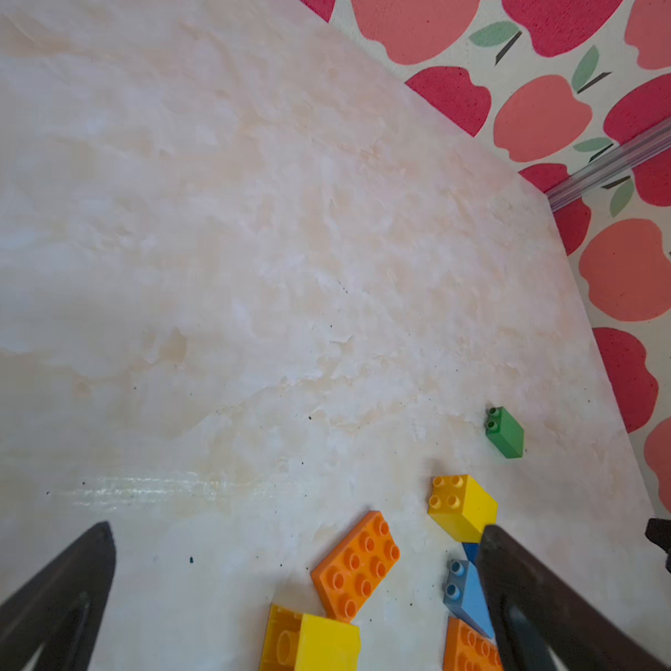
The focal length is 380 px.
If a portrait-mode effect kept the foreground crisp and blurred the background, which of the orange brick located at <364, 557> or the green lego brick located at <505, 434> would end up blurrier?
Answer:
The green lego brick
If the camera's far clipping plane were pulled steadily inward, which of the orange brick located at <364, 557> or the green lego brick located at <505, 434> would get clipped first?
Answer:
The green lego brick
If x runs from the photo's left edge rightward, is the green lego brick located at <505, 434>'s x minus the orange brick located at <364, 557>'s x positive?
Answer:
Yes
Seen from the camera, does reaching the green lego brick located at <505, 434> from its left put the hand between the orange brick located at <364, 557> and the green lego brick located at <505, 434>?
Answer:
Yes
